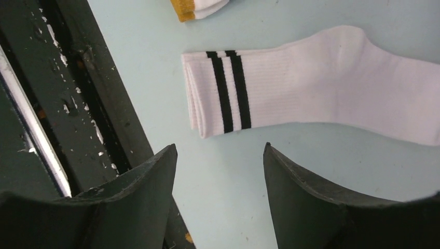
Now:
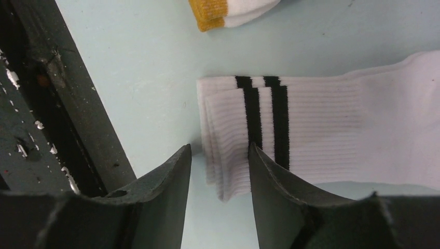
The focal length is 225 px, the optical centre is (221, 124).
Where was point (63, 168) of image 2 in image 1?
[92, 121]
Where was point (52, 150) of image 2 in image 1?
[85, 108]
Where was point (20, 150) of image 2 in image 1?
[65, 108]
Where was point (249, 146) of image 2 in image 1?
[219, 98]
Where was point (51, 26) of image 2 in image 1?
[87, 28]
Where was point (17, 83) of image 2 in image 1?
[66, 62]
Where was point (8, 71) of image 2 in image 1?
[61, 55]
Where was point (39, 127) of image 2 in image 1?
[78, 91]
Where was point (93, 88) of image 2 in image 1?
[112, 68]
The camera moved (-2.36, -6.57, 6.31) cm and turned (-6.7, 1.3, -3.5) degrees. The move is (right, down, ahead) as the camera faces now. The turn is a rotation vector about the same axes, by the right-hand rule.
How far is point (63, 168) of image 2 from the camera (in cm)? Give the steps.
In image 1: (92, 121)
Lens distortion: small
Without the rotation = (92, 121) rotated by (6.7, -1.3, 3.5) degrees = (85, 86)
Parallax in y = 86 - 168 = -82 px
Pixels from centre = 86 - 124 = -38 px
Depth = (focal length * move down - pixels from centre * move ahead) / parallax = (225 * (-6.57) - (-38) * 6.31) / (-82) = (-1478.25 - (-239.78)) / (-82) = -1238.47 / (-82) = 15.1 cm
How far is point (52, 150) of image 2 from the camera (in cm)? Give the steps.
In image 1: (85, 108)
Lens distortion: small
Without the rotation = (85, 108) rotated by (6.7, -1.3, 3.5) degrees = (78, 72)
Parallax in y = 72 - 150 = -78 px
Pixels from centre = 72 - 124 = -52 px
Depth = (focal length * move down - pixels from centre * move ahead) / parallax = (225 * (-6.57) - (-52) * 6.31) / (-78) = (-1478.25 - (-328.12)) / (-78) = -1150.13 / (-78) = 14.7 cm
